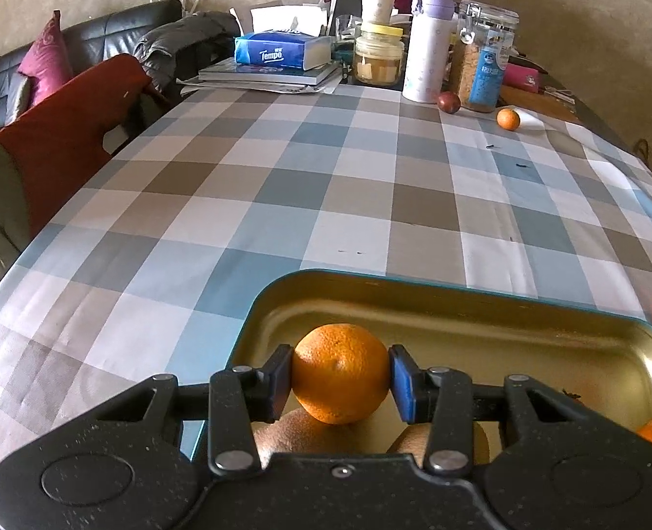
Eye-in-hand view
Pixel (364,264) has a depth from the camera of 11.0 inches.
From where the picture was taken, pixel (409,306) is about 9.1 inches away.
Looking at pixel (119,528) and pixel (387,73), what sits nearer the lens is pixel (119,528).
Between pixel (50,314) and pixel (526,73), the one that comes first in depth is pixel (50,314).
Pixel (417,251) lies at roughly 11.5 inches from the camera.
